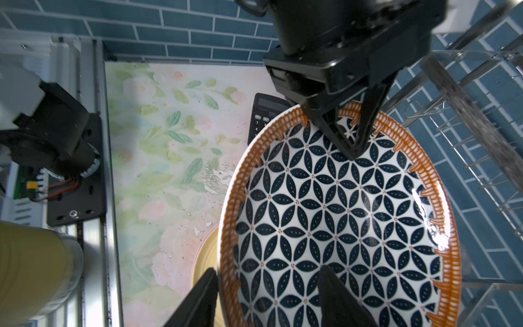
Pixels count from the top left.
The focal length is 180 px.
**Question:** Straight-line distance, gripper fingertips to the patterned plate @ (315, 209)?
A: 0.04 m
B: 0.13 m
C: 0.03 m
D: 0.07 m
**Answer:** D

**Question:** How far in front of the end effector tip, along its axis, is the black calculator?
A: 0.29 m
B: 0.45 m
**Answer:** B

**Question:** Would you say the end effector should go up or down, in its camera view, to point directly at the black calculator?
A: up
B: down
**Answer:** A

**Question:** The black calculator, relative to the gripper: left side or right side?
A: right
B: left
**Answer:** A

